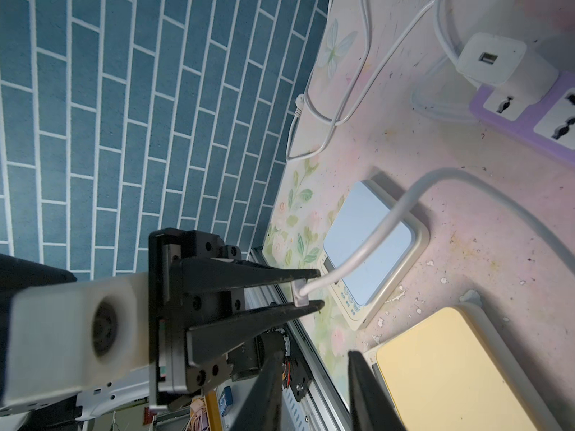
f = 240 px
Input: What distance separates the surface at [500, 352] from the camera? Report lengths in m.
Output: Estimated at 0.194m.
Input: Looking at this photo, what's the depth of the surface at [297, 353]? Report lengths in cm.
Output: The surface at [297, 353] sits about 46.9cm away.
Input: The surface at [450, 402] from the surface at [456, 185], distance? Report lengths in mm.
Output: Best guess: 205mm.
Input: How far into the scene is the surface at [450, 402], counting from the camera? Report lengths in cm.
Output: Depth: 20.9cm.
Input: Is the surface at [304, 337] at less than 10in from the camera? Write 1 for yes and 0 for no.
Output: 0
